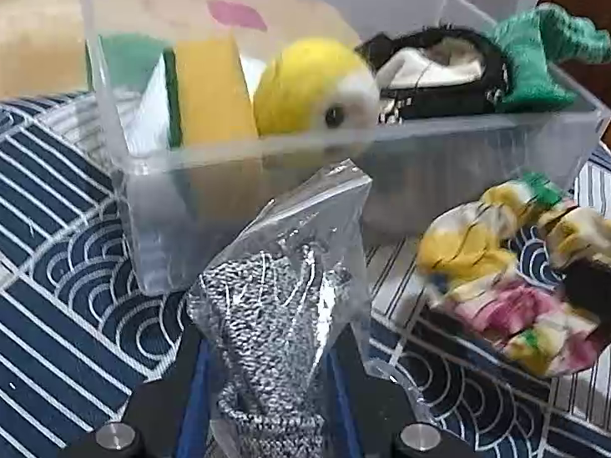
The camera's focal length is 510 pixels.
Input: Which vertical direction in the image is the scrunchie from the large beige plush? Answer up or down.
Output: down
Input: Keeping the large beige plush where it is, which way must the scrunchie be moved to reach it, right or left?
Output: left
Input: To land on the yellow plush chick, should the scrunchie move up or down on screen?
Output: up
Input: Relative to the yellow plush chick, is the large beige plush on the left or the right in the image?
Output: left
